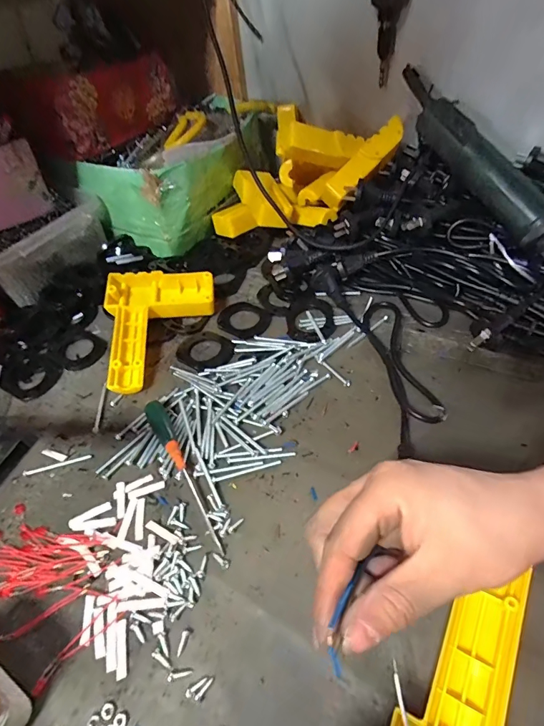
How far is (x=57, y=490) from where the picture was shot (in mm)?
336

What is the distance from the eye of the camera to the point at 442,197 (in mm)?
445

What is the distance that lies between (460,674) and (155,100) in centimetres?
69.5

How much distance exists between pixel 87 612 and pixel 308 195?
479 mm

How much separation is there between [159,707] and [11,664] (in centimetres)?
10.1

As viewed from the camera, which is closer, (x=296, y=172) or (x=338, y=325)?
(x=338, y=325)

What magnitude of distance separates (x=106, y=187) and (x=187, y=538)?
42.1cm

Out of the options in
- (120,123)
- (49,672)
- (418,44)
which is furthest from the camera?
(120,123)

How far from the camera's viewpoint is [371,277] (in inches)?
18.22

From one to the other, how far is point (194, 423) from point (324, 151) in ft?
1.12

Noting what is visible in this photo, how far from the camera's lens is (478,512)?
173 millimetres

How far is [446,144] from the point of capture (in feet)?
1.39

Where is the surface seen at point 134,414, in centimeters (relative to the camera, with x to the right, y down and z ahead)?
(-13.0, 4.8, 38.0)

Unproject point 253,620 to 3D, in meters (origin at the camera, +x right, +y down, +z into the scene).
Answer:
(-0.012, 0.165, 0.259)

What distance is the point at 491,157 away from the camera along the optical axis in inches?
15.96

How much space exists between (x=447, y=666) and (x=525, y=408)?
21.4 cm

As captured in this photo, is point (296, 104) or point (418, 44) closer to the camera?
point (418, 44)

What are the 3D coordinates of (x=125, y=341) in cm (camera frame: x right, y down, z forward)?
(-15.2, -2.3, 42.0)

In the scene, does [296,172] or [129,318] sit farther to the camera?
[296,172]

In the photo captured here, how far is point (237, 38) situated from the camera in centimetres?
55.3

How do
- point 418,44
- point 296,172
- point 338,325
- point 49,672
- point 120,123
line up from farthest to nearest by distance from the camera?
point 296,172 > point 120,123 > point 418,44 > point 338,325 > point 49,672

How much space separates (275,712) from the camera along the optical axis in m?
0.23

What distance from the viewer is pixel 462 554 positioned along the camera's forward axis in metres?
0.17
